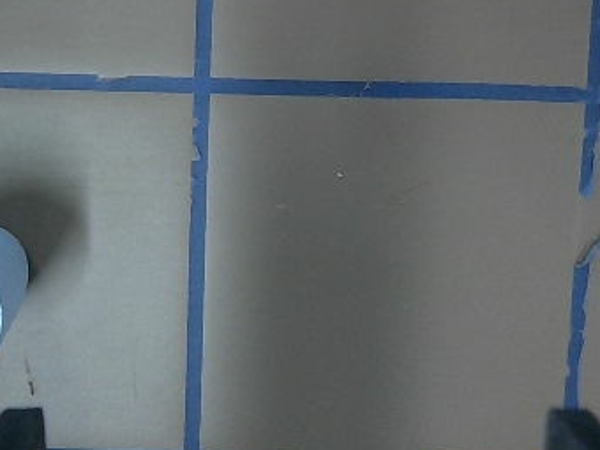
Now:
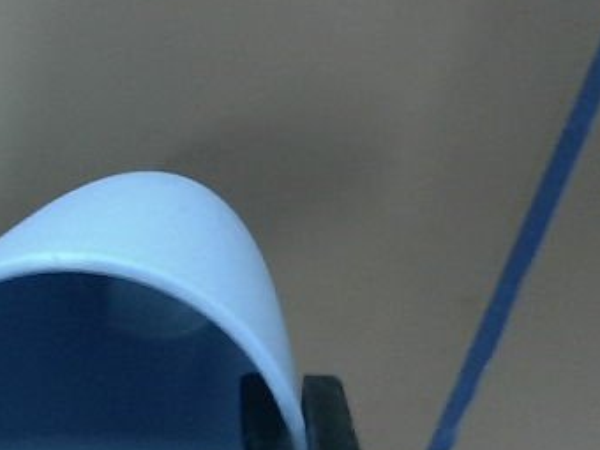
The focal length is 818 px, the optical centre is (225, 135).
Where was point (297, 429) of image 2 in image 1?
on the gripper
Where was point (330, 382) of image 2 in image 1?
on the gripper
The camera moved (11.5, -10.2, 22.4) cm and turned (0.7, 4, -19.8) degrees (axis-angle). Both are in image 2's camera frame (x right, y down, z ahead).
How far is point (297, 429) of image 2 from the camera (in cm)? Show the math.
In image 1: it moves with the camera, so can't triangulate
Depth by eye ≈ 13.4 cm
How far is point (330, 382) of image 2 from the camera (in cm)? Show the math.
In image 1: it moves with the camera, so can't triangulate
Depth by eye ≈ 15.5 cm
